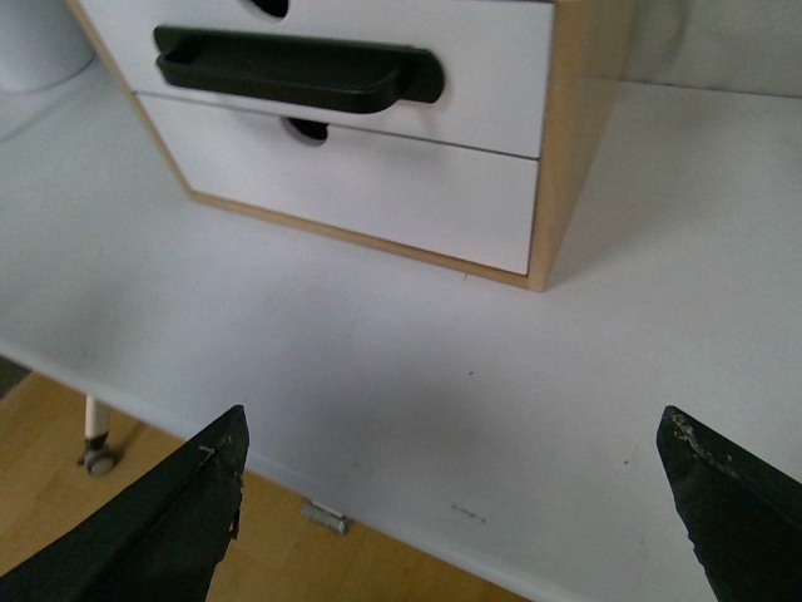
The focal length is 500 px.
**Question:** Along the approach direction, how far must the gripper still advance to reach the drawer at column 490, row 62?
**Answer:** 186 mm or so.

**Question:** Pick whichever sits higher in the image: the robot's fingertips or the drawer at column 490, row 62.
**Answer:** The drawer at column 490, row 62 is higher in the image.

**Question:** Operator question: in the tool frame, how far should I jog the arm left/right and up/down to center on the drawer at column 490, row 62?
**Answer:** The alignment correction needed for the drawer at column 490, row 62 in the end effector's frame is 34 mm right and 52 mm up.

